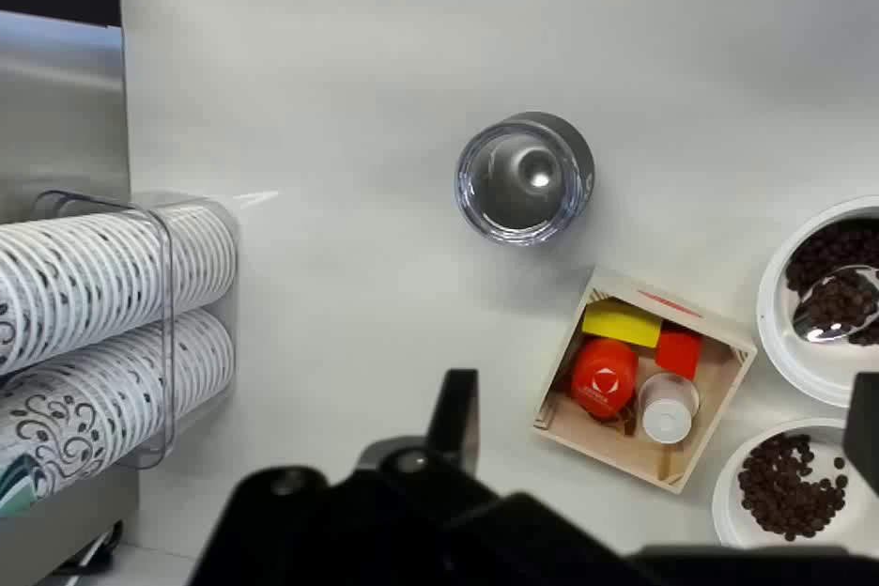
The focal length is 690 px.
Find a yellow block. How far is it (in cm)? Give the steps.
Pixel: (615, 320)
Endpoints: (584, 312), (659, 330)
Size in the image = sqrt((659 - 584)**2 + (330 - 312)**2) = 77 px
Real size ~ 6.0 cm
Distance = focal length * real size / size in the image = 690 * 6.0 / 77 = 53.8 cm
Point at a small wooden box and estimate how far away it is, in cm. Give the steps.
Pixel: (611, 442)
Endpoints: (609, 463), (680, 300)
Size in the image = sqrt((680 - 609)**2 + (463 - 300)**2) = 178 px
Real size ~ 14.3 cm
Distance = focal length * real size / size in the image = 690 * 14.3 / 178 = 55.4 cm
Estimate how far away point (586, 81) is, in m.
0.531
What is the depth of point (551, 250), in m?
0.569
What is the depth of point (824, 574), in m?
0.092
